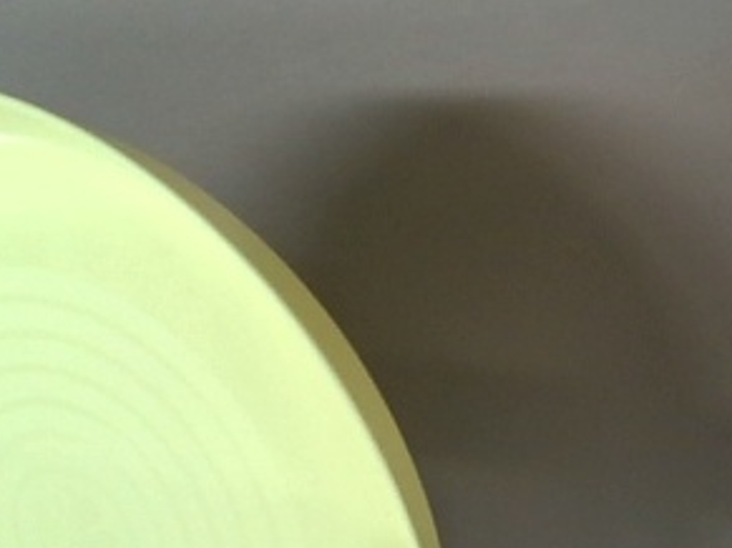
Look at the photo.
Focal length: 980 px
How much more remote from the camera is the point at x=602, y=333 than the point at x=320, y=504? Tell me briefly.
6.5 cm, approximately.
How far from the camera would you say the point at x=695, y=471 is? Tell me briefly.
That's 23.6 cm.
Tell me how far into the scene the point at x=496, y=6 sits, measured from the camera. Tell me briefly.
Roughly 22.3 cm.
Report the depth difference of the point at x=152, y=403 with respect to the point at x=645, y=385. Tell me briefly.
-5.0 cm.
